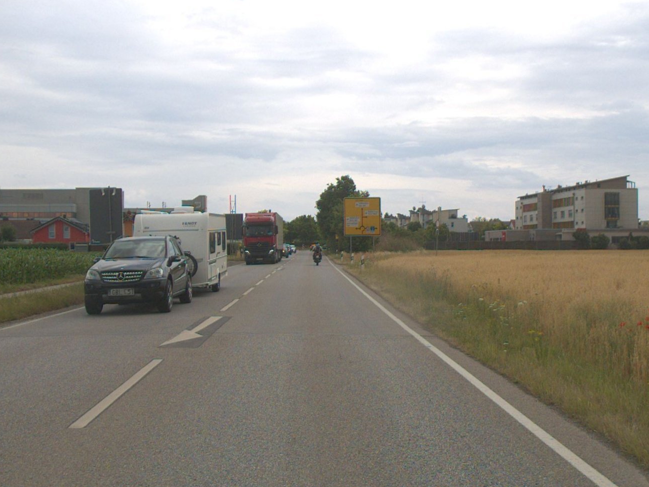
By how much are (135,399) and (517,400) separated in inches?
148

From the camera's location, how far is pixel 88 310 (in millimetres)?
19373

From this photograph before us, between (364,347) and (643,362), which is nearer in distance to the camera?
(643,362)

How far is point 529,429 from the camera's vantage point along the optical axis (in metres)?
6.79

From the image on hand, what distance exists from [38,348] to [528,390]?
7.12 metres

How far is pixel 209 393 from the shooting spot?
323 inches

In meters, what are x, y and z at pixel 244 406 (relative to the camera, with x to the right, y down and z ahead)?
(-0.75, 1.46, 7.61)

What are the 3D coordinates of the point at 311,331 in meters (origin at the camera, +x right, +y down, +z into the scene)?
(-0.22, 1.46, 13.99)

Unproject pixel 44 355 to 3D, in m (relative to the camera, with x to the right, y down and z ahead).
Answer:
(-3.87, 1.47, 11.14)

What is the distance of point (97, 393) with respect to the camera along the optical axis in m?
8.20

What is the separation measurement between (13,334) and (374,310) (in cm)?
811

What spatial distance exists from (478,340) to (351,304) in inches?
348

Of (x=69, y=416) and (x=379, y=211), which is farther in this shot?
(x=379, y=211)

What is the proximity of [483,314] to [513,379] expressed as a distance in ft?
19.3

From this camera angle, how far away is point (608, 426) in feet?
22.4

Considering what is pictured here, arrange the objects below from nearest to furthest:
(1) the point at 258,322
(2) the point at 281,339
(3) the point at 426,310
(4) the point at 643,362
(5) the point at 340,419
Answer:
(5) the point at 340,419, (4) the point at 643,362, (2) the point at 281,339, (1) the point at 258,322, (3) the point at 426,310

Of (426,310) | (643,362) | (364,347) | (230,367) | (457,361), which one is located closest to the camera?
(643,362)

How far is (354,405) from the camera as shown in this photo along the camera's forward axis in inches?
299

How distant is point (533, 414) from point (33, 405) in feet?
15.4

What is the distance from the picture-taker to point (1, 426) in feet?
21.9

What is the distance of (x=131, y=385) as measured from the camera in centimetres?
861

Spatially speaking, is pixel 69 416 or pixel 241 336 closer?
pixel 69 416

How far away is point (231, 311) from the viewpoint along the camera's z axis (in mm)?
18180
